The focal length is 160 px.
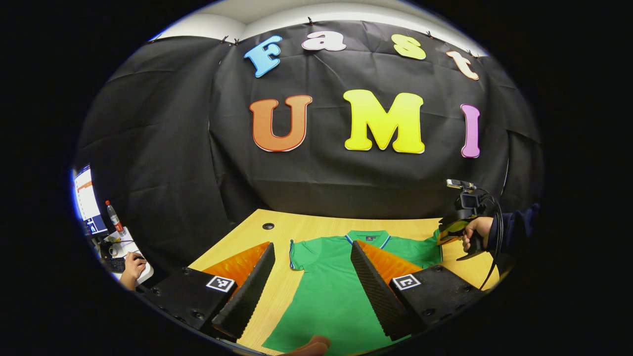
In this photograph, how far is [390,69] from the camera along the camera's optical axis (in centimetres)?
46.3

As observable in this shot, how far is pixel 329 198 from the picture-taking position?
26.22 inches

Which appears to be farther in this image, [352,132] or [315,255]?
[352,132]

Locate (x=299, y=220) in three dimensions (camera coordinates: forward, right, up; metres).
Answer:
(0.669, -0.068, -0.195)

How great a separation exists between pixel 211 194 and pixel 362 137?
78.0 centimetres

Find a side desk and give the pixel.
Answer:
(129,247)

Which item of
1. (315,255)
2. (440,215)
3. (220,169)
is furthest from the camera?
(220,169)

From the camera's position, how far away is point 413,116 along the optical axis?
0.499 m

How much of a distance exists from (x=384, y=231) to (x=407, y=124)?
1.582 ft

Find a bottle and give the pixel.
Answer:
(113, 215)

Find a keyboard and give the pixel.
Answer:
(116, 265)

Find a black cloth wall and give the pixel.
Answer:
[163, 148]

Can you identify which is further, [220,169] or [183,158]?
[220,169]

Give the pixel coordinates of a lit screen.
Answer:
[84,200]

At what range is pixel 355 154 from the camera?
23.38 inches

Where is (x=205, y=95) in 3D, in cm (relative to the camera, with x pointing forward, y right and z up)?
(54.5, -55.9, 49.7)

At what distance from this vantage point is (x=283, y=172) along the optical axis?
674 millimetres

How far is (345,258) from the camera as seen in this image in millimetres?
432

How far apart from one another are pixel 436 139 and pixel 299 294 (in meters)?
0.777

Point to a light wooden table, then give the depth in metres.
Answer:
[317,228], 0.612 metres

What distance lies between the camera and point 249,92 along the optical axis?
2.049 feet

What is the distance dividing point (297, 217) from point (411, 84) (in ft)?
2.776

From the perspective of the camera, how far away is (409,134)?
521mm
